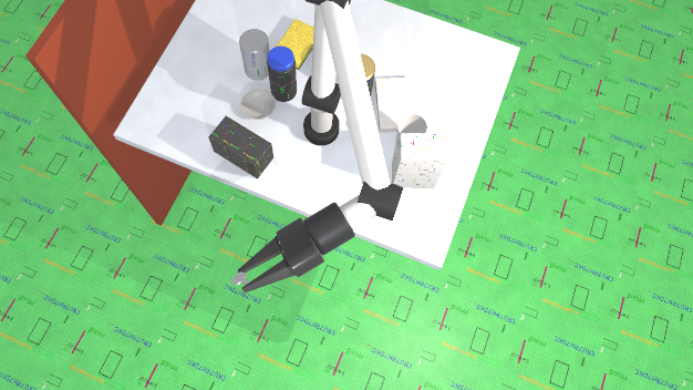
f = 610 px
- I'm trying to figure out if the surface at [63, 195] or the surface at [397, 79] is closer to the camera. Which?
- the surface at [397, 79]
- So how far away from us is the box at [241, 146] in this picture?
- 1.3 m
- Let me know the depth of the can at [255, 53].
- 1.4 m
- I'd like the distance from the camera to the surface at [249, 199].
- 2.1 m
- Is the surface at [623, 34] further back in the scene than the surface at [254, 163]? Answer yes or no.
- yes
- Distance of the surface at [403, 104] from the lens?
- 1.4 m
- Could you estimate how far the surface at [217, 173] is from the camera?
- 1.4 m
